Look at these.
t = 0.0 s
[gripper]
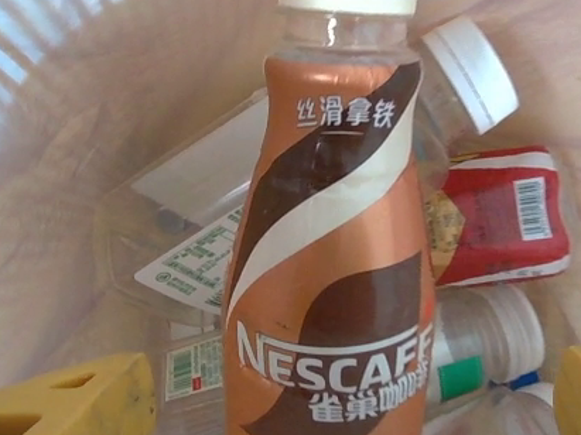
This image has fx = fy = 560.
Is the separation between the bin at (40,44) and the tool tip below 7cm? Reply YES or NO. NO
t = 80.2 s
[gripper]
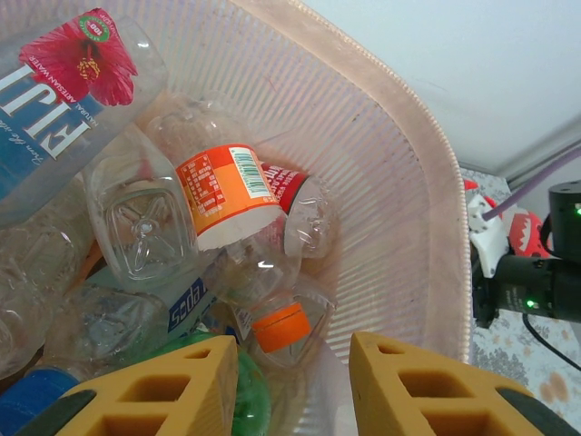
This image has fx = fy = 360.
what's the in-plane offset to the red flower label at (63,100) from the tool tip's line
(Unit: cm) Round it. 10cm left and 5cm up
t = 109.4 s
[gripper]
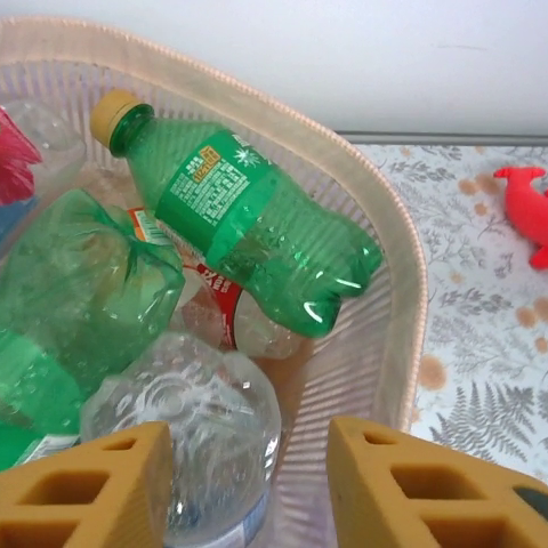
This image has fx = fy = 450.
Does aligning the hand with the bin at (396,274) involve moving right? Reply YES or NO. YES
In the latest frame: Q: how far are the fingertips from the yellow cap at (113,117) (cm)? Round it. approx. 19cm
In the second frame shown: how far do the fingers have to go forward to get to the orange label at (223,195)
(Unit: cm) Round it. approx. 11cm
